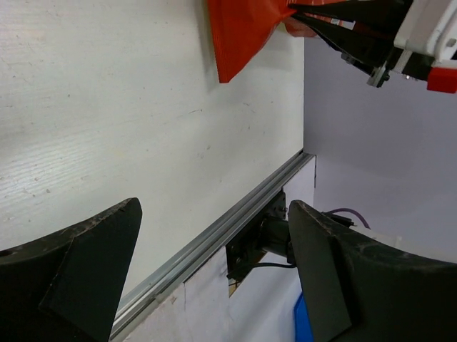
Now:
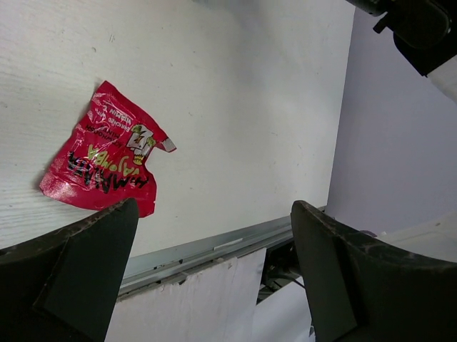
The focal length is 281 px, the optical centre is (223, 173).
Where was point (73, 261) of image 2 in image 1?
on the gripper
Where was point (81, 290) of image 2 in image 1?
on the gripper
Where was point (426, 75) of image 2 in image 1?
moved
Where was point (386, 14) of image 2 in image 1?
moved
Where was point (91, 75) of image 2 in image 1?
out of view
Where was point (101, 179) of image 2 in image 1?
out of view
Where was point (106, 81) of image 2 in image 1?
out of view
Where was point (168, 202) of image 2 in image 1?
hidden
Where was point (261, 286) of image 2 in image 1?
[230, 281]
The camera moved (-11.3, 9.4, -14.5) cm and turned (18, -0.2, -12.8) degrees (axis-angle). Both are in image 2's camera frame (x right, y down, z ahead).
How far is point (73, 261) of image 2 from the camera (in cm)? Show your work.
Match in image 1: it moves with the camera, so can't triangulate
Depth ≈ 8.8 cm
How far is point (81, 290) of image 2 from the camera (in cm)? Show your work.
Match in image 1: it moves with the camera, so can't triangulate
Depth ≈ 9.3 cm
